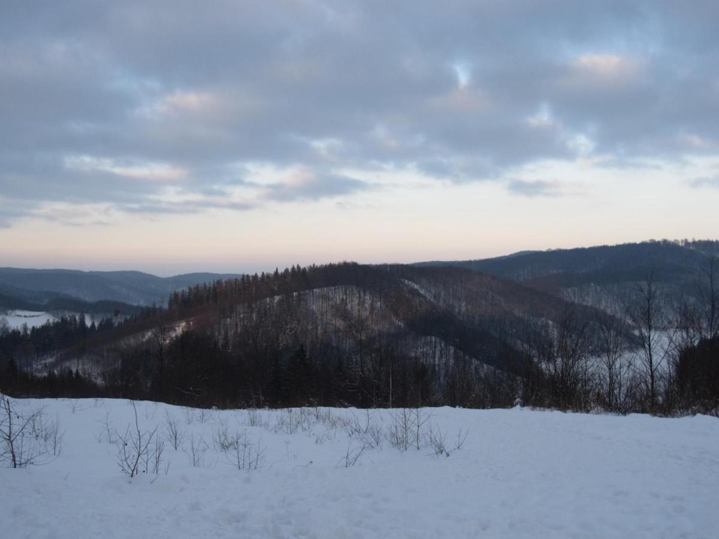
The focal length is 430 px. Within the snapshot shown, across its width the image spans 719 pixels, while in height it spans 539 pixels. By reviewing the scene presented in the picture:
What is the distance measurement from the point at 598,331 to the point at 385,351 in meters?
15.8

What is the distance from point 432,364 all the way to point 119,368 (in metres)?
48.8

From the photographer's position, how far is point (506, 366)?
27203 mm

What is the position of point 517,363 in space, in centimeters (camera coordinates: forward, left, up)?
(2788, -1032, -617)

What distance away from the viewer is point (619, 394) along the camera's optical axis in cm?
1847

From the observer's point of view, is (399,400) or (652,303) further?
(399,400)

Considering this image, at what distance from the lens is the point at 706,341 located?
54.9ft

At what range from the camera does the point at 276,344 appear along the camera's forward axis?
68438 millimetres

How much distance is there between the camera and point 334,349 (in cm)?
7119

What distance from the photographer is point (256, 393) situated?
124 ft

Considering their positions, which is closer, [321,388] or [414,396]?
[414,396]

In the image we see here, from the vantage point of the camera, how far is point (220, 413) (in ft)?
46.1

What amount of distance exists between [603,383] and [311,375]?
23.3m

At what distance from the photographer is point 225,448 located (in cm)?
784

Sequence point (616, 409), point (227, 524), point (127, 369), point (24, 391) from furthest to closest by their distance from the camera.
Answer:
point (127, 369) → point (24, 391) → point (616, 409) → point (227, 524)

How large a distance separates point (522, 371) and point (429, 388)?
8.91 metres

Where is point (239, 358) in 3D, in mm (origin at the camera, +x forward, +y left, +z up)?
(55781, 15641, -11642)

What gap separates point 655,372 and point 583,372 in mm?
3119

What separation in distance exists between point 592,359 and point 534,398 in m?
6.28

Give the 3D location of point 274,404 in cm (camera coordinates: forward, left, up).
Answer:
(2872, 575, -910)

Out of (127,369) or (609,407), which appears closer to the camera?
(609,407)

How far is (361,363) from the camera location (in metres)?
28.7

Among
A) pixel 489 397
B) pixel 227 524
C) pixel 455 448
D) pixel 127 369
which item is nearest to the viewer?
pixel 227 524
